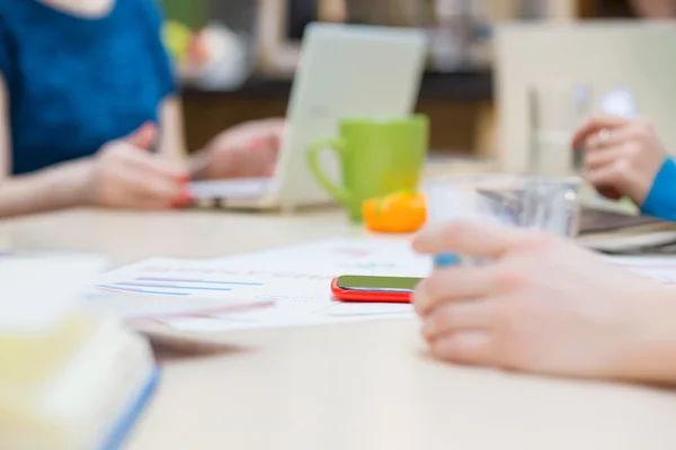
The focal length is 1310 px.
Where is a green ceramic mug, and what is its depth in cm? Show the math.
Location: (373, 158)
Opposite edges: (319, 182), (428, 133)
Apparent span = sqrt((428 - 319)^2 + (182 - 133)^2) = 120 px
True span ≈ 13.2 cm
Depth = focal length * true span / apparent span = 1310 * 13.2 / 120 = 144.1 cm
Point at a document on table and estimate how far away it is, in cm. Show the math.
Location: (278, 284)
Opposite edges: (100, 288), (427, 272)
Apparent span = sqrt((427 - 100)^2 + (288 - 272)^2) = 327 px
True span ≈ 26.5 cm
Depth = focal length * true span / apparent span = 1310 * 26.5 / 327 = 106.2 cm
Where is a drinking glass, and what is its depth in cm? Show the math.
Location: (505, 204)
Opposite edges: (427, 205), (579, 203)
Apparent span = sqrt((579 - 427)^2 + (205 - 203)^2) = 152 px
True span ≈ 13.2 cm
Depth = focal length * true span / apparent span = 1310 * 13.2 / 152 = 113.8 cm
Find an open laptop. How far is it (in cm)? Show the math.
Location: (329, 99)
Opposite edges: (239, 207), (401, 29)
Apparent span = sqrt((401 - 239)^2 + (207 - 29)^2) = 241 px
True span ≈ 28.1 cm
Depth = focal length * true span / apparent span = 1310 * 28.1 / 241 = 152.7 cm
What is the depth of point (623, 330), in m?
0.816
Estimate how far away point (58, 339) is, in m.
0.716
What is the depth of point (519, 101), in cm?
186.9
